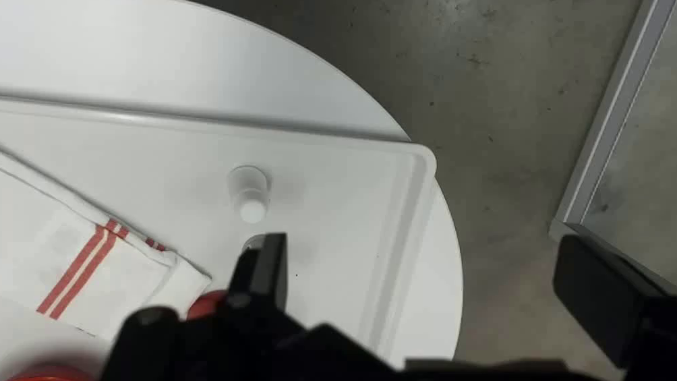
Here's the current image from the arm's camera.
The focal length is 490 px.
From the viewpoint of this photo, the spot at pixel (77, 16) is 44.4 cm away.
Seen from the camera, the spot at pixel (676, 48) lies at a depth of 127.9 cm.
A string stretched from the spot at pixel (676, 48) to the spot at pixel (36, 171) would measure 144.2 cm.
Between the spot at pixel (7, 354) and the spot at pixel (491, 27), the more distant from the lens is the spot at pixel (491, 27).
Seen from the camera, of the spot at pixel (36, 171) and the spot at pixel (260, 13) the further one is the spot at pixel (260, 13).
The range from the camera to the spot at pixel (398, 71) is 123.0 cm.
